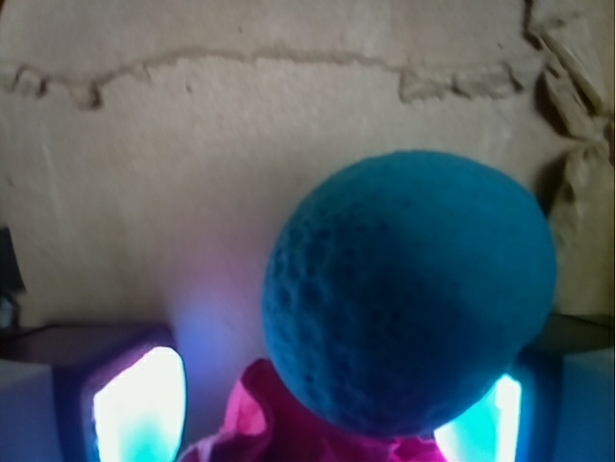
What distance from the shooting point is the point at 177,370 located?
0.205 ft

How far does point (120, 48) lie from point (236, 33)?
2.0 cm

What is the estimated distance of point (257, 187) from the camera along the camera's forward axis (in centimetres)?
5.6

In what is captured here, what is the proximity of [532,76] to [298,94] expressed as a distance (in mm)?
43

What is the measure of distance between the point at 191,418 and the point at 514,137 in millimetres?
84

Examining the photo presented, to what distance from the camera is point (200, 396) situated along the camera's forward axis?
6.3cm

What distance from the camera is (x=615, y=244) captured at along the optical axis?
0.058 metres

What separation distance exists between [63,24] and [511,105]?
3.17 inches

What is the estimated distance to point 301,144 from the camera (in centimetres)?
5.5

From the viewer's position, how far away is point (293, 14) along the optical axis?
0.168ft

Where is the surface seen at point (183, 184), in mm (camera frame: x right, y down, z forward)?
(-19, -9, 56)

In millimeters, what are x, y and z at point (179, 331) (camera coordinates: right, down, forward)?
(-22, 19, 61)

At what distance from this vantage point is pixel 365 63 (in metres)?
0.053

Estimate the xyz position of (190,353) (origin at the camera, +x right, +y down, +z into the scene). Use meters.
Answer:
(-0.020, 0.023, 0.062)

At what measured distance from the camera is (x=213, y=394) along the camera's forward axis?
0.208ft

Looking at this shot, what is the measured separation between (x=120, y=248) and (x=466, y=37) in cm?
7.2

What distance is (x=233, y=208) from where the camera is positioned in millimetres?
57

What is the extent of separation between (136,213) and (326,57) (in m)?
0.043
